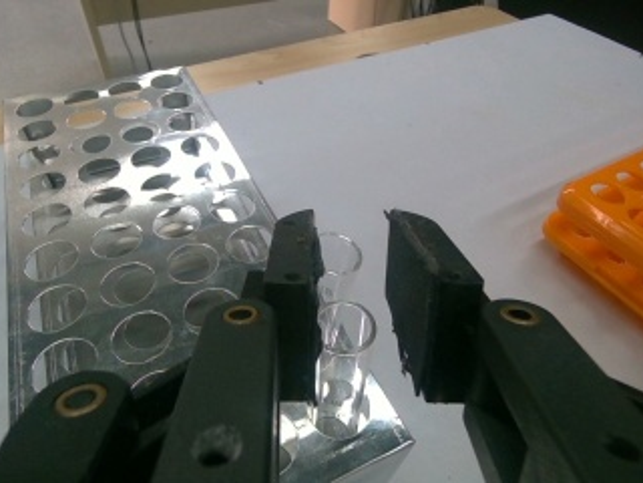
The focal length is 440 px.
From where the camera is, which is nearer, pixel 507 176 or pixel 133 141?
pixel 133 141

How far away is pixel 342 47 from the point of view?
507 millimetres

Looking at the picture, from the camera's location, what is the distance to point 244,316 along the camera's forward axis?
0.245 ft

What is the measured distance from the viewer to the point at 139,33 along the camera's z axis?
1.361 metres

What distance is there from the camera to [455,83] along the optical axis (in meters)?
0.418

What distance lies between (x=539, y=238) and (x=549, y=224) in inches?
0.90

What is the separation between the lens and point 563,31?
51.5cm

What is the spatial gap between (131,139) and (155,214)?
5.8 cm

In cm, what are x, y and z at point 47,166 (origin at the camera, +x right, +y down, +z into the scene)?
(-12.7, -3.5, 19.6)

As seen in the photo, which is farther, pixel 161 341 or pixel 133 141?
pixel 133 141

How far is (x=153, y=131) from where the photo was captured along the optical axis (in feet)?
0.710

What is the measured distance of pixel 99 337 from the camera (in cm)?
13.8

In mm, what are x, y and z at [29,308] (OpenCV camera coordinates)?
(-100, 23, 145)

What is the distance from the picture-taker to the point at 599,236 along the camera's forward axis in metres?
0.231

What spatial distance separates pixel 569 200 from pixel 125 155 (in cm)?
23.1

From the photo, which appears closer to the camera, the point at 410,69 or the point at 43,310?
the point at 43,310

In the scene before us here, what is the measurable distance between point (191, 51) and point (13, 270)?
6.617 feet
